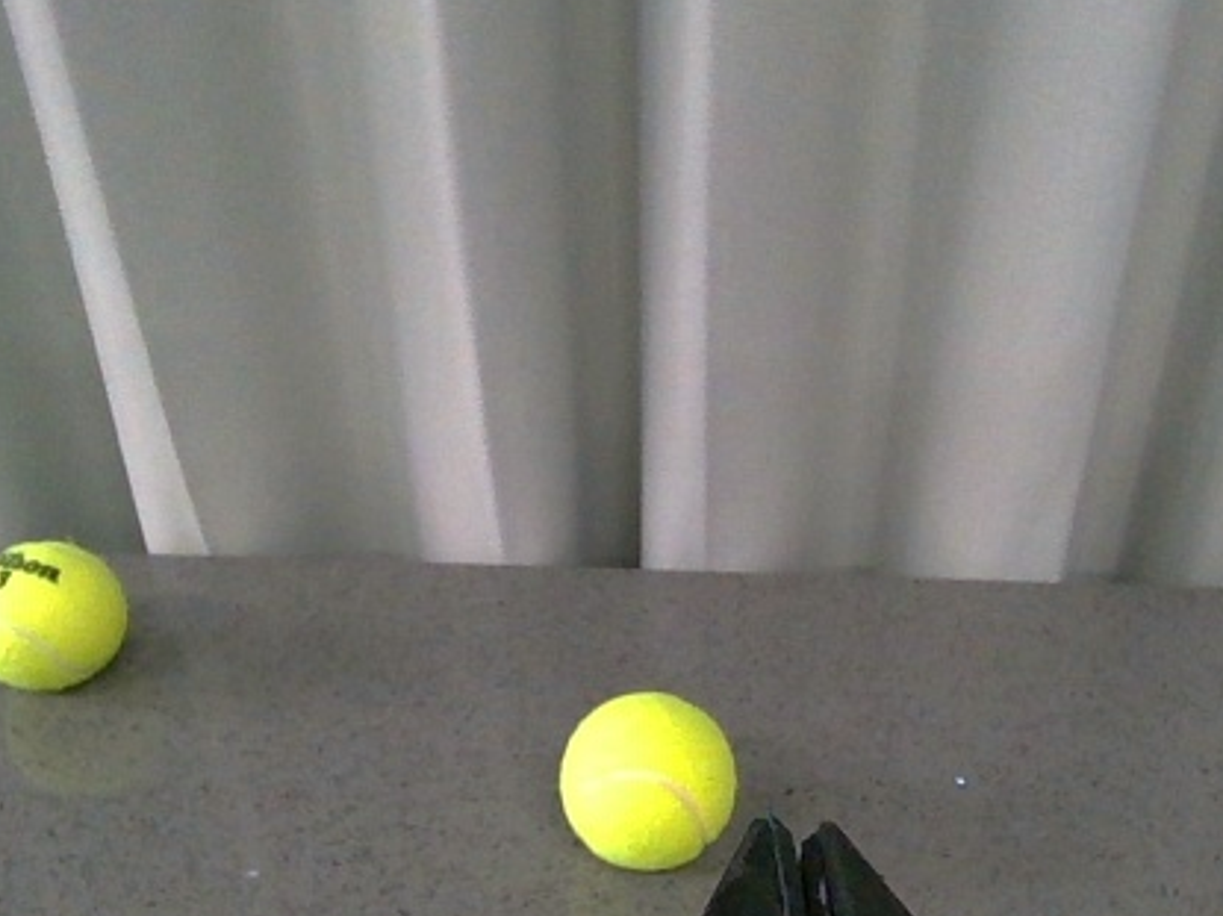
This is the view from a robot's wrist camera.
Determine the physical width of the plain ball at (646, 781).
Answer:
A grasp on the plain ball at (646, 781) requires a jaw opening of about 6.8 cm.
How far is the printed ball at (42, 617) from the plain ball at (646, 781)?
Answer:
The 3D distance between the printed ball at (42, 617) and the plain ball at (646, 781) comes to 29.6 cm.
